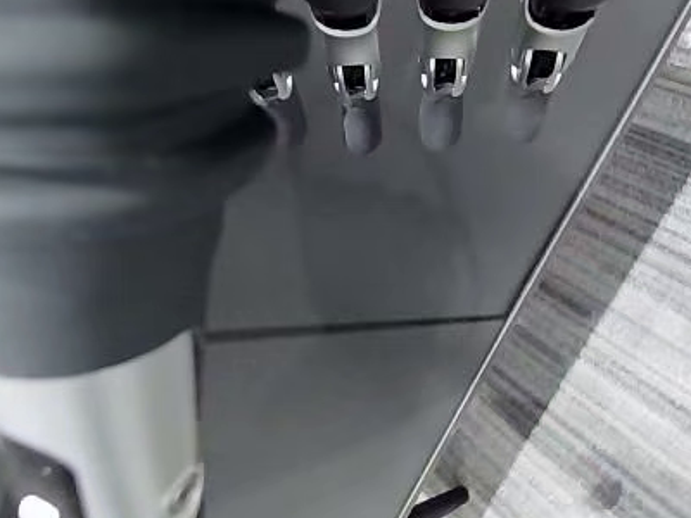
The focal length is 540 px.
Input: Tell me: the spot at (380, 232) or the spot at (591, 323), which is nearer the camera?
Output: the spot at (380, 232)
Input: Depth reading at the spot at (213, 306) in mm?
Output: roughly 276 mm
Input: Depth estimate for the spot at (569, 498), please. Answer in mm.
Output: roughly 663 mm
Input: Give me the direct distance from the spot at (213, 306) to the spot at (626, 413). Answer in mm.
Output: roughly 552 mm
Input: 200 mm — is the spot at (374, 261) closer than that to the camera? Answer yes or no.
Output: no
